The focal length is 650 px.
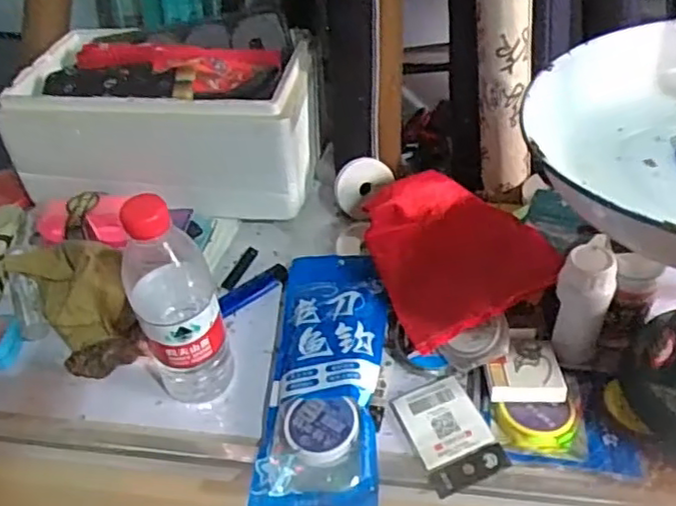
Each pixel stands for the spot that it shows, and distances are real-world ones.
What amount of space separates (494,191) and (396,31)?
0.20 m

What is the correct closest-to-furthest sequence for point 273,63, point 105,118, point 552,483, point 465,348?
1. point 552,483
2. point 465,348
3. point 105,118
4. point 273,63

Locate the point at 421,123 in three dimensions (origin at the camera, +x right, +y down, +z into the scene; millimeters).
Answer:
(101, -159, 796)

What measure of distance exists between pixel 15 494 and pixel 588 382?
64.6 cm

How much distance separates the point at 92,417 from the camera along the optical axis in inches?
21.88

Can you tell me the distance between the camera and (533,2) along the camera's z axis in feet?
2.01

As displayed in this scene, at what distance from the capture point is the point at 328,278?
63.1 cm

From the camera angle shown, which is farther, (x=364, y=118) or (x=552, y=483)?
(x=364, y=118)

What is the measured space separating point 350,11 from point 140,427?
44.3cm

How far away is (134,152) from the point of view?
26.65 inches

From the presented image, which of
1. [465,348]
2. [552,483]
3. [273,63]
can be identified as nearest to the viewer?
[552,483]

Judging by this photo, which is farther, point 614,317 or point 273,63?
point 273,63

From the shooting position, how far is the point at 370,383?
1.778ft

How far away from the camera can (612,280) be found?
512mm

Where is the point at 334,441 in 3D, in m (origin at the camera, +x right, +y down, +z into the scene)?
(-0.003, 0.146, 0.502)

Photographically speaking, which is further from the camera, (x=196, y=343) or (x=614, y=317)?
(x=614, y=317)

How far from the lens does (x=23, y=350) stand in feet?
1.97

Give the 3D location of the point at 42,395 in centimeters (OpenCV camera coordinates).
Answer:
(-26.3, 12.7, 56.6)

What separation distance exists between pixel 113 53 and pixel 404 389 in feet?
1.62

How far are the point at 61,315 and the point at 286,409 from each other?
253 millimetres

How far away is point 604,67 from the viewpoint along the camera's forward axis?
18.41 inches

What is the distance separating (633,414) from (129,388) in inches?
16.69

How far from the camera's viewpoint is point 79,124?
0.66m
